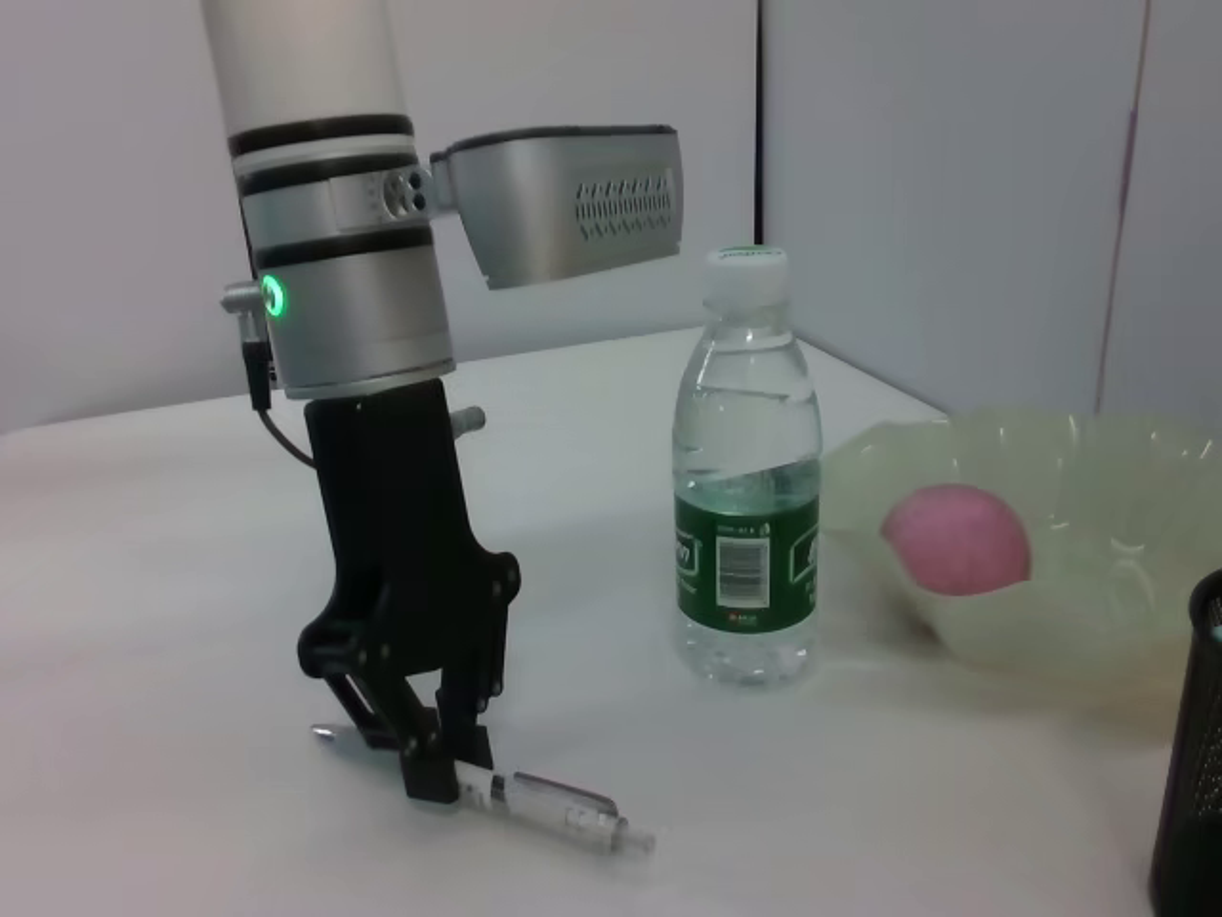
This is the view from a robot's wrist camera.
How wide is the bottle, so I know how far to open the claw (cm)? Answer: Close to 5.7 cm.
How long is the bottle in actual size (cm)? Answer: It measures roughly 18.2 cm.
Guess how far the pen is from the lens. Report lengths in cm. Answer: I'd say 41.0 cm.
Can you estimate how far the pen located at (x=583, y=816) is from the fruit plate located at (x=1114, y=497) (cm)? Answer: Straight line: 33.0 cm.
